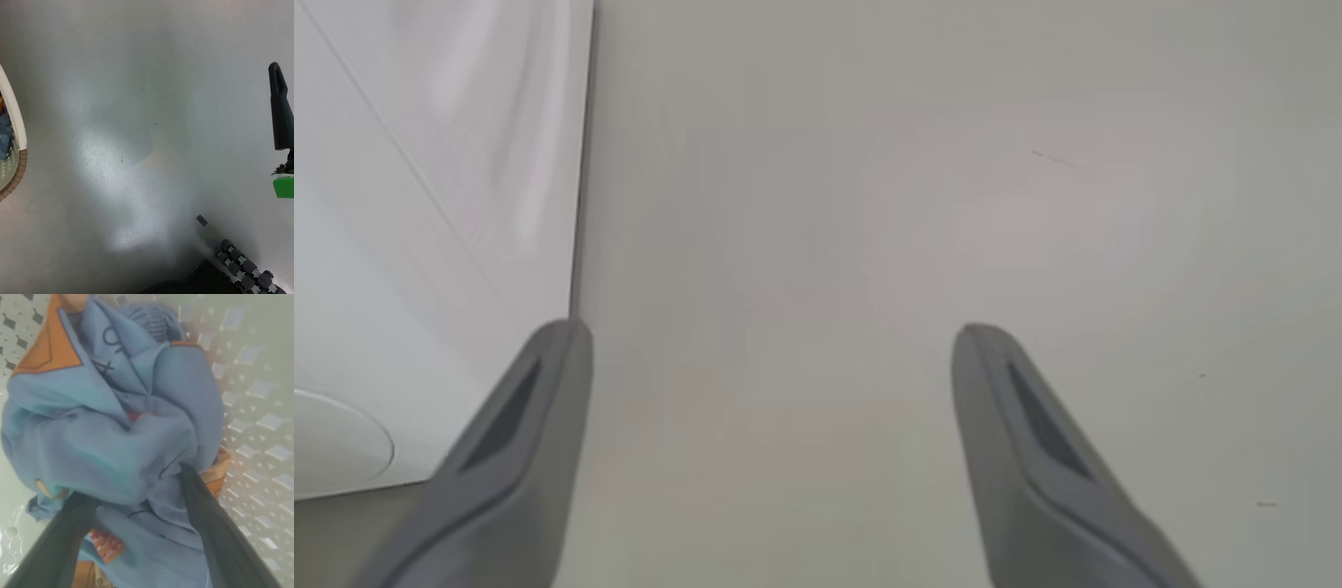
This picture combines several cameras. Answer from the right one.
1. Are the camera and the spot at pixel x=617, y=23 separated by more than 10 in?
yep
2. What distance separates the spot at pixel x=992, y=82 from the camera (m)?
roughly 0.594 m
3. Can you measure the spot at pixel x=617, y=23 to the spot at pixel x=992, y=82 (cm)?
roughly 29.5 cm
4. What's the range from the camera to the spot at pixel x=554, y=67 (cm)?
roughly 56.7 cm
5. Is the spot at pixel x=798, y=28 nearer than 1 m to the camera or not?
yep
